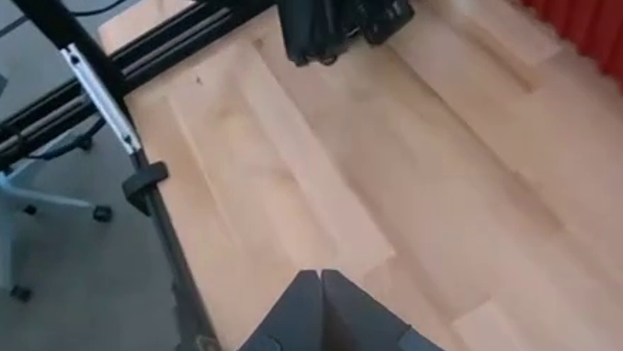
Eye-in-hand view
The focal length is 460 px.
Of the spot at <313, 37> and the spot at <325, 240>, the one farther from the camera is the spot at <325, 240>.
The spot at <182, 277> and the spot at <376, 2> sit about 0.361 meters from each other.
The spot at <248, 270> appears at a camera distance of 0.487 meters.
